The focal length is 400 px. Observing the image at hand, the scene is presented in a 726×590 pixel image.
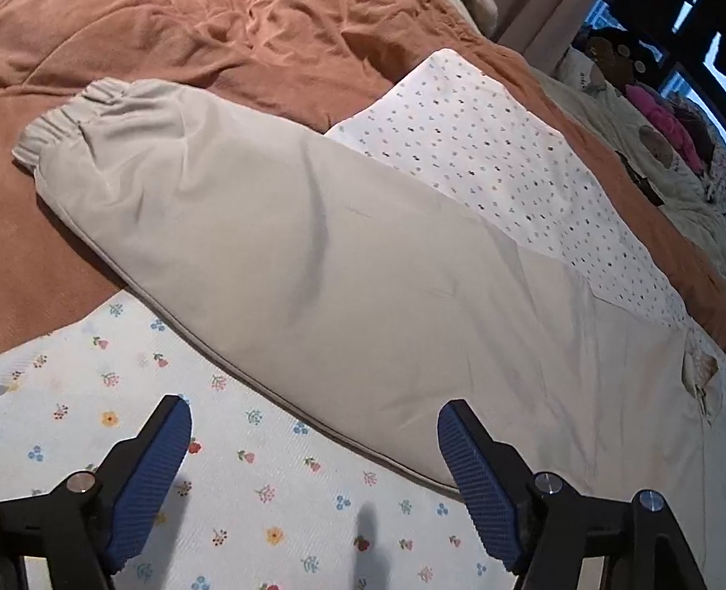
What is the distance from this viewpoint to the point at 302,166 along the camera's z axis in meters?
0.280

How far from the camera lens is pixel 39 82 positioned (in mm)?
219

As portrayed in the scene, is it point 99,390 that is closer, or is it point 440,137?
point 99,390

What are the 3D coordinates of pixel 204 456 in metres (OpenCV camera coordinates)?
(-0.063, 0.066, 0.144)

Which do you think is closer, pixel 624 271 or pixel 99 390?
pixel 99 390

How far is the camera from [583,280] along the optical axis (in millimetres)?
405

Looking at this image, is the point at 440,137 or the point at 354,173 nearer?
the point at 354,173

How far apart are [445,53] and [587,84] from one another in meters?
0.992

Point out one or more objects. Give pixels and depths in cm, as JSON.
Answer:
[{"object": "rust quilt", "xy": [197, 35], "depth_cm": 29.3}, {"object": "white sheet", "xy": [247, 507], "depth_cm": 13.8}]

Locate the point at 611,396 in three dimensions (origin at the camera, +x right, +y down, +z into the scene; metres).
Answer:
(0.238, 0.093, 0.315)

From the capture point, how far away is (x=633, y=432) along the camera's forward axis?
0.994 feet

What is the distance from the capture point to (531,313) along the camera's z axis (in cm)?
32.0

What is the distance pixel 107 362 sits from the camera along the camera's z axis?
5.74 inches

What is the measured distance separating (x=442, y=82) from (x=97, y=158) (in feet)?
1.404

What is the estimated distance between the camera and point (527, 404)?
0.834ft

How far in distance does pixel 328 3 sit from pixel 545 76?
0.719m

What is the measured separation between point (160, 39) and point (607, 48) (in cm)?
180.5

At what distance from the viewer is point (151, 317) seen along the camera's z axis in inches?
6.68
